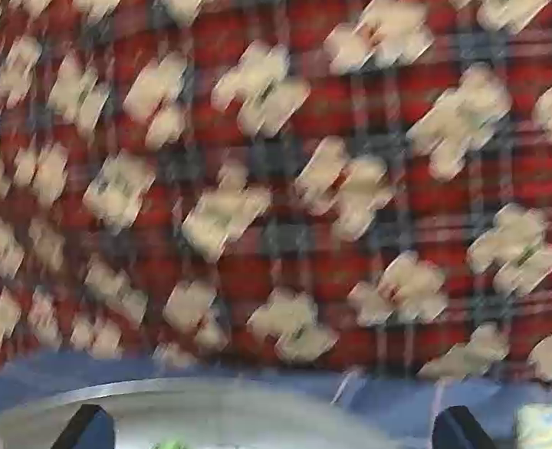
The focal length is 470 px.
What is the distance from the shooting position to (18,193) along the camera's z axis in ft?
1.536

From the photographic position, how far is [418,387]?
37.4cm

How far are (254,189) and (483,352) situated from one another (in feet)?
0.781

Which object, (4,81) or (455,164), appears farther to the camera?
(4,81)

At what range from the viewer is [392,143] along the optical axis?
0.347 meters

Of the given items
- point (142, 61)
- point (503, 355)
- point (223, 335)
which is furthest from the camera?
point (223, 335)

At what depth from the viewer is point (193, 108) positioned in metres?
0.388

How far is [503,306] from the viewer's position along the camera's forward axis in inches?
13.79

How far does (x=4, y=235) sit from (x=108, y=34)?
298 mm

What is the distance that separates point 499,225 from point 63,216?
16.14 inches

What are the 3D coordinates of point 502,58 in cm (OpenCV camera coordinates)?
(16.8, -12.9, 31.0)

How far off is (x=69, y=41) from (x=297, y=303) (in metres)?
0.342

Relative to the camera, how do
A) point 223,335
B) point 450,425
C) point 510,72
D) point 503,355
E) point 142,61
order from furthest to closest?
point 223,335, point 142,61, point 503,355, point 510,72, point 450,425

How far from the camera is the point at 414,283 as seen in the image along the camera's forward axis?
0.366 m

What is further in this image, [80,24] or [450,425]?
[80,24]

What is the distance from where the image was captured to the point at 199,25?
0.375m

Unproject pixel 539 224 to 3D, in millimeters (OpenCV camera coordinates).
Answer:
(205, -5, 328)

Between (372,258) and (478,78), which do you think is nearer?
(478,78)

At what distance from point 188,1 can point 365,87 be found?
0.559 ft

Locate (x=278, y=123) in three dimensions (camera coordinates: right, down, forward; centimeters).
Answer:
(0.2, -8.0, 36.7)

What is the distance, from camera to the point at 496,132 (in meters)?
0.324

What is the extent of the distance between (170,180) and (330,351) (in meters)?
0.205

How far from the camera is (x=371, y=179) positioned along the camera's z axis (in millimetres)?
357
